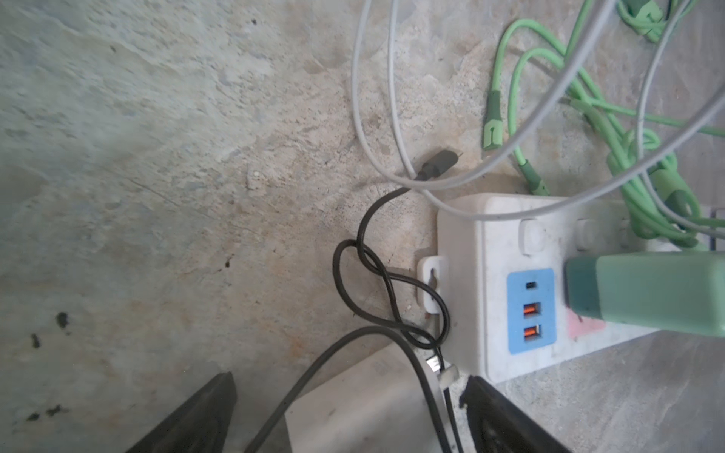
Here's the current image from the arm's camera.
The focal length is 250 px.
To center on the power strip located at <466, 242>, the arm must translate right.
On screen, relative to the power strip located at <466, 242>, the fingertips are lower.
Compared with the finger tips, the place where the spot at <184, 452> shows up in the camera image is lower.
